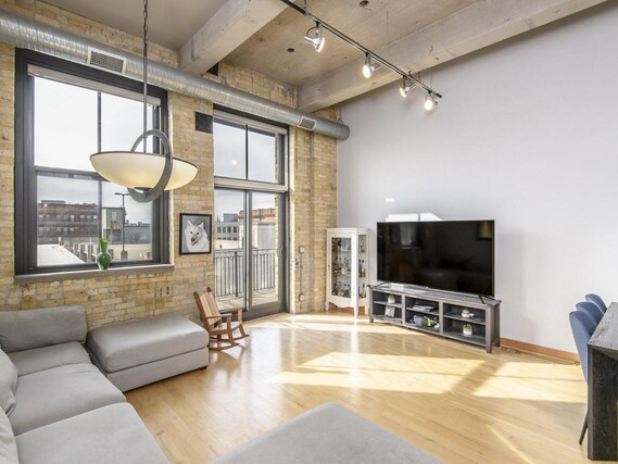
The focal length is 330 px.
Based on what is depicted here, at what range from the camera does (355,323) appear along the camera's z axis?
525cm

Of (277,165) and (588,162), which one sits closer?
(588,162)

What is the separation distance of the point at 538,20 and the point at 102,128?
4.89 meters

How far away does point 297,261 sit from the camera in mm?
5808

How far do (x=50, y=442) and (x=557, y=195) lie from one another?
5027 millimetres

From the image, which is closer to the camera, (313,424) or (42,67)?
(313,424)

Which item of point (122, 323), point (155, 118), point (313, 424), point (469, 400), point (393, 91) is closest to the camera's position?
point (313, 424)

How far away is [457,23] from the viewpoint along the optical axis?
12.4ft

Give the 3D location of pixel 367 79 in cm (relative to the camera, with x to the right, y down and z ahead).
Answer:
(83, -218, 471)

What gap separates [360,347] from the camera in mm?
4191

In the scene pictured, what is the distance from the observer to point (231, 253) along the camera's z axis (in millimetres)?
5436

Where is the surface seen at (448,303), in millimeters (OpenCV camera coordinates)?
(1867, 969, 4496)

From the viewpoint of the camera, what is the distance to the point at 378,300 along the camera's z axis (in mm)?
5344

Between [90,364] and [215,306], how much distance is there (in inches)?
68.6

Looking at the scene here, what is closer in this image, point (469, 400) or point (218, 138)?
point (469, 400)

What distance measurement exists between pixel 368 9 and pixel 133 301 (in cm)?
434

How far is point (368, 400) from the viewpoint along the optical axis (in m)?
2.92

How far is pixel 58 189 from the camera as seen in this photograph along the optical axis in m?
3.50

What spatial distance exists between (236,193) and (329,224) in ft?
6.33

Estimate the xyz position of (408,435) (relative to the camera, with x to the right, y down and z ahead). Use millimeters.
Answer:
(728, 1492, 2430)

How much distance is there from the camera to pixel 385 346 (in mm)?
4242

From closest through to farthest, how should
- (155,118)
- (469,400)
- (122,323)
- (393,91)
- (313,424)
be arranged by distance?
(313,424) → (469,400) → (122,323) → (155,118) → (393,91)

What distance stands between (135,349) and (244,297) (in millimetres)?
2488
